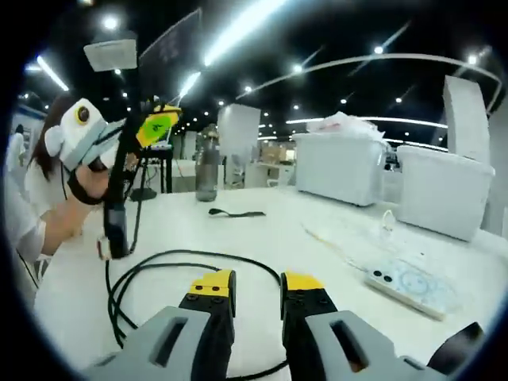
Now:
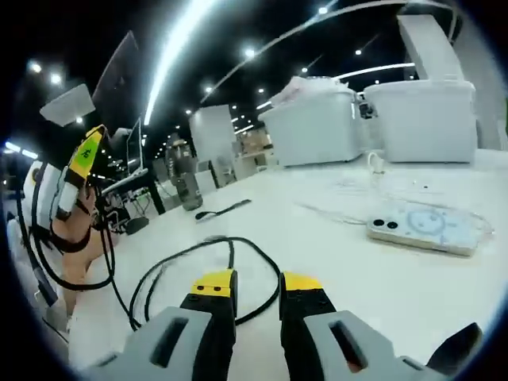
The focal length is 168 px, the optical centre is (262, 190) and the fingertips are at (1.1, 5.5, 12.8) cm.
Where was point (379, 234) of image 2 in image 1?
[376, 283]
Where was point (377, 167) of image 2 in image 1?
[388, 223]
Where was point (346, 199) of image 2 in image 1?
[353, 244]
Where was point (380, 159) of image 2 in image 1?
[393, 218]
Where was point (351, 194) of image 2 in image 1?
[358, 240]
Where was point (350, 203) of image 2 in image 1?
[356, 248]
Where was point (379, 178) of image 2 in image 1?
[386, 235]
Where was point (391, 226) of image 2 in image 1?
[387, 279]
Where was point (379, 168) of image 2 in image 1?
[390, 225]
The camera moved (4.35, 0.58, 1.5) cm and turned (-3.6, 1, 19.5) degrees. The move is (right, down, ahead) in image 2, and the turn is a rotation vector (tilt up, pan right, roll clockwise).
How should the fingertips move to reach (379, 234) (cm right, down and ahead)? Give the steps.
In image 1: (376, 283)
Lens distortion: too large to triangulate
Estimated depth ~ 14.5 cm
Right of the camera ~ 12.7 cm
Down from the camera ~ 4.7 cm
From the fingertips = (right, down, depth) - fingertips = (12.7, 4.7, 14.5) - (1.1, 5.5, 12.8) = (11.6, -0.8, 1.7) cm
Between the fingers? no
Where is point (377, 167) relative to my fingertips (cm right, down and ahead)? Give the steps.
In image 1: (388, 223)
Lens distortion: too large to triangulate
Estimated depth ~ 25.9 cm
Right of the camera ~ 21.5 cm
Down from the camera ~ -4.4 cm
From the fingertips = (right, down, depth) - fingertips = (21.5, -4.4, 25.9) - (1.1, 5.5, 12.8) = (20.4, -9.9, 13.1) cm
Between the fingers? no
